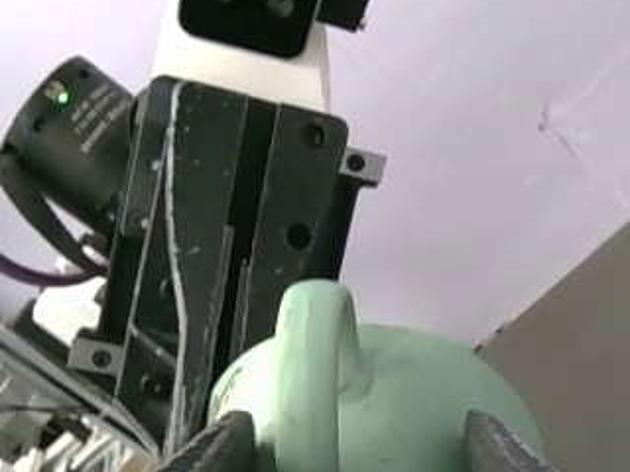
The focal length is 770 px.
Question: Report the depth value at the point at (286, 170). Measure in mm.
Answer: Maybe 231 mm.

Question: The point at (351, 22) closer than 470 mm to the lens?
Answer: Yes.

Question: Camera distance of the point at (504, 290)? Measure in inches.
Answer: 34.9 in.

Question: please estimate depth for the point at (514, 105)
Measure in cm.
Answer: Roughly 80.6 cm from the viewpoint.

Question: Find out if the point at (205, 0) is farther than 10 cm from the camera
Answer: Yes.

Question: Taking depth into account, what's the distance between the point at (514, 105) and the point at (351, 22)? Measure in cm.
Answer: It's about 58.8 cm.

